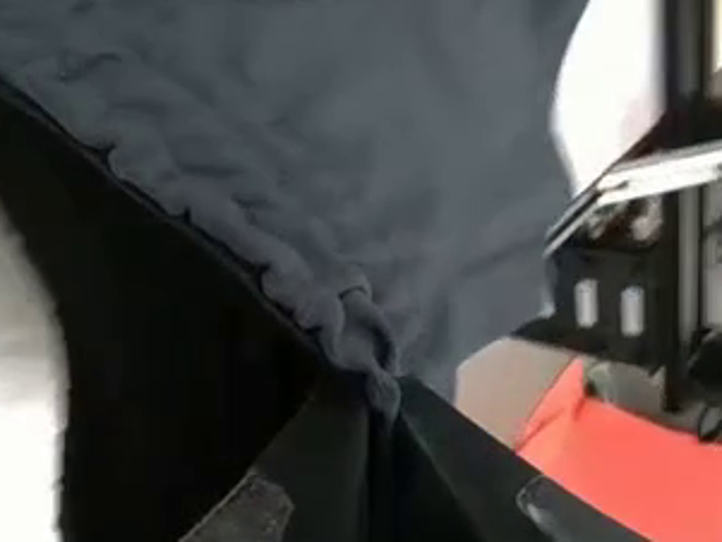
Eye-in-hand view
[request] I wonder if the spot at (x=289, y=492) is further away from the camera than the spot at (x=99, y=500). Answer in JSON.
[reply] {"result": false}
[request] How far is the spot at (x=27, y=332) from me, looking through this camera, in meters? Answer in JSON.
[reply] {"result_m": 0.235}
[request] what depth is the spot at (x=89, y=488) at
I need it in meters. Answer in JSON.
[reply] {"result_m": 0.260}
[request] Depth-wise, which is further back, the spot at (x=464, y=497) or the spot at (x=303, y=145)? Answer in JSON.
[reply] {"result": "spot at (x=303, y=145)"}
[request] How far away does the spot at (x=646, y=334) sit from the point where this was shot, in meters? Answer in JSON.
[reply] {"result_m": 0.707}
